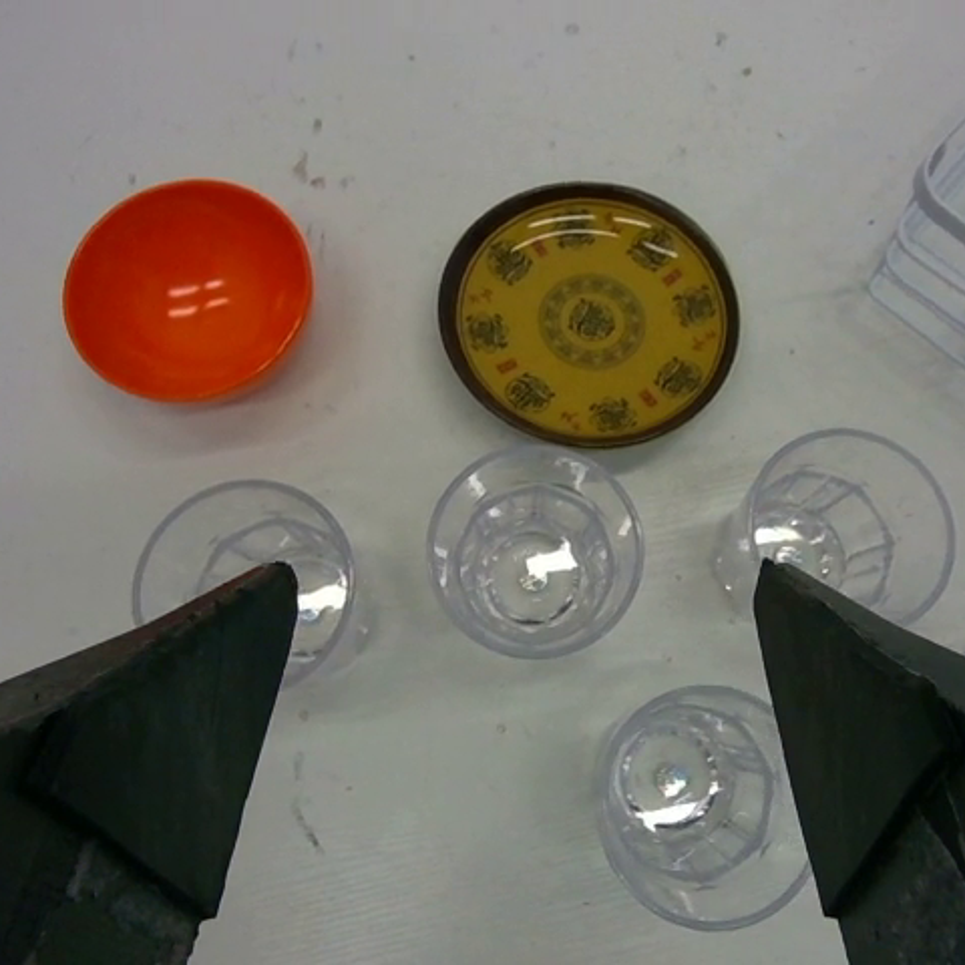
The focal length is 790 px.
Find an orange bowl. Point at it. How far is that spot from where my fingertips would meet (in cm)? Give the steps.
Where the fingertips would meet: pixel (518, 618), depth ≈ 14.8 cm
Orange bowl: pixel (189, 282), depth ≈ 38.5 cm
Forward = object depth - fingertip depth = 38.5 - 14.8 = 23.7 cm
Right of the fingertips ≈ -17.6 cm
Down from the fingertips ≈ -12.7 cm
Distance = √(forward² + right² + down²) = √(23.7² + (-17.6)² + (-12.7)²) = 32.1 cm
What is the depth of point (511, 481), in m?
0.363
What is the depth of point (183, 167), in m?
0.436
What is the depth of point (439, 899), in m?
0.348
